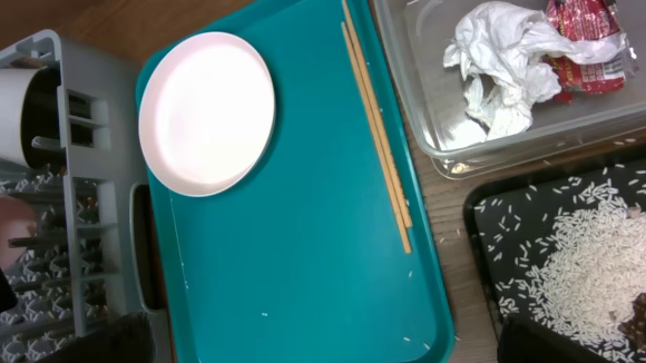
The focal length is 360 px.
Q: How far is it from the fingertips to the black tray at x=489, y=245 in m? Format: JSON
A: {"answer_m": 0.263}
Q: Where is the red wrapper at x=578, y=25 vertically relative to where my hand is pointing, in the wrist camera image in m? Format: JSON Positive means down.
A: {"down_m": -0.078}
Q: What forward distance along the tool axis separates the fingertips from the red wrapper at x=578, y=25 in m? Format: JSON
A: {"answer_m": 0.233}
